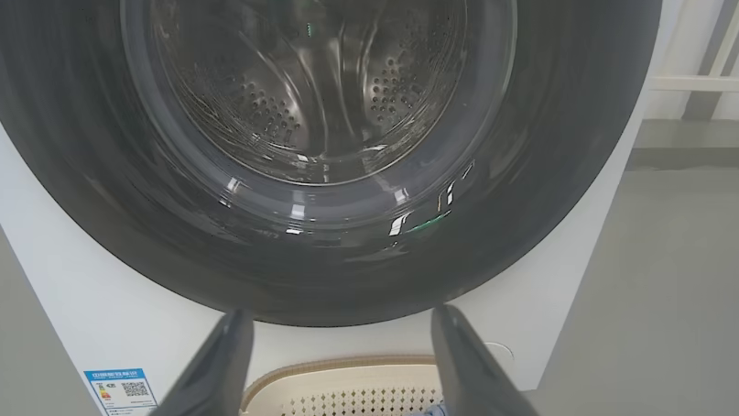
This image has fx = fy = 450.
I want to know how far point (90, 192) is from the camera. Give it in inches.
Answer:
14.2
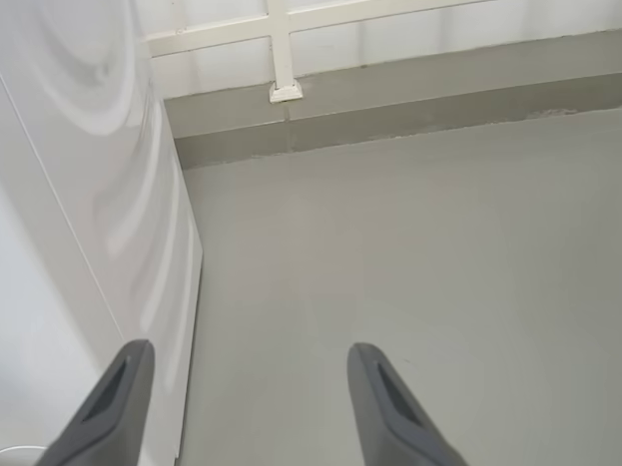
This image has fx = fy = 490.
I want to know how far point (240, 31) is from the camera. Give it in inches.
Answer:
40.4
